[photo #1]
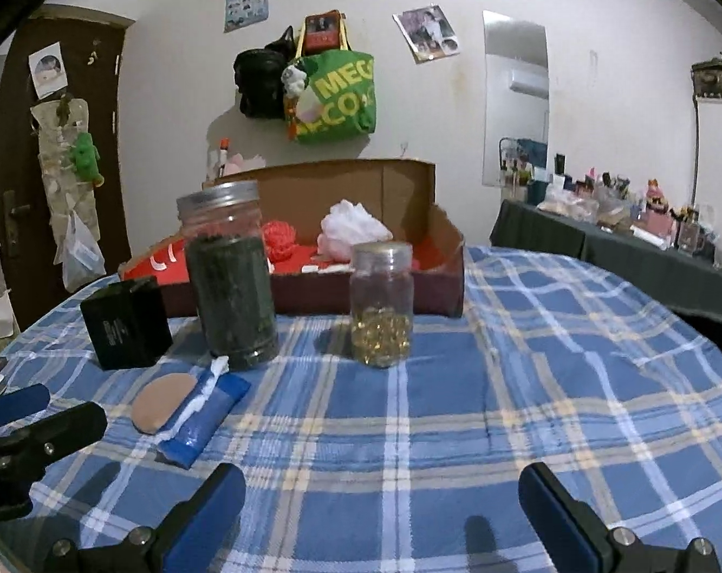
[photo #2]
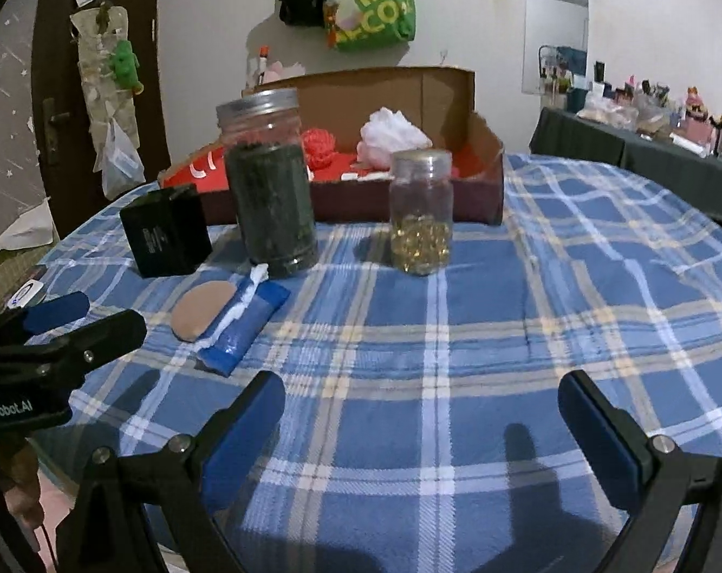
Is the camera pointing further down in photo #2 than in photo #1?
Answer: yes
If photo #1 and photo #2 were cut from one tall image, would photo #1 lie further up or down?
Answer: up
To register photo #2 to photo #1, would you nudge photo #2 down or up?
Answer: down
